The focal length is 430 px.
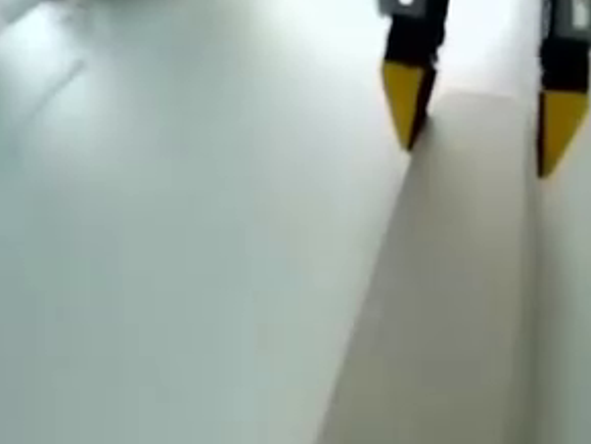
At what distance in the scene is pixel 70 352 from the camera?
0.171 metres

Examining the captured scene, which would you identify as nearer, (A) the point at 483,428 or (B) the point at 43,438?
(A) the point at 483,428

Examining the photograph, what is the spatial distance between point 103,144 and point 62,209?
6.1cm

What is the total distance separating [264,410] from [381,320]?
5.6 centimetres

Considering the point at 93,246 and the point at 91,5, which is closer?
the point at 93,246

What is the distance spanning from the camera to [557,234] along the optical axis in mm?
174

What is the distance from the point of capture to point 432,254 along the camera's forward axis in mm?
136

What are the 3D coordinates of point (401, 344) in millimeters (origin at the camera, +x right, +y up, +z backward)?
(30, -35, -115)

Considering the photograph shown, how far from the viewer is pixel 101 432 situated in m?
0.143

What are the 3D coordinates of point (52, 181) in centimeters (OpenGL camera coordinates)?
(-17.3, 3.7, -26.6)

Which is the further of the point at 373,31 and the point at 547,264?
the point at 373,31

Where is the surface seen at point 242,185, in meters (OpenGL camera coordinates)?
(-0.028, 0.020, -0.223)

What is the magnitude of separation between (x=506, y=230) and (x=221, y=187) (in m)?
0.143

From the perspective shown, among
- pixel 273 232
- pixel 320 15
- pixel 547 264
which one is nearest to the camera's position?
pixel 547 264

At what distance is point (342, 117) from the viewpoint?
0.254m

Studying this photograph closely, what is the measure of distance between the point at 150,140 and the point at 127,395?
171 mm

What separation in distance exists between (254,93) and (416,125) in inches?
5.21

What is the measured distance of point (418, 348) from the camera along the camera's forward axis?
0.370ft

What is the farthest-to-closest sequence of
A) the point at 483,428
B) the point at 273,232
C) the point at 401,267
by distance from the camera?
the point at 273,232 > the point at 401,267 > the point at 483,428

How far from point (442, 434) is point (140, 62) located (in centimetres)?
40.0

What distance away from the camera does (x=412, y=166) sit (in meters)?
0.175

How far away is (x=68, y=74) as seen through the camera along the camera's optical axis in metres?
0.408

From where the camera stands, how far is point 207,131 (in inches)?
10.38
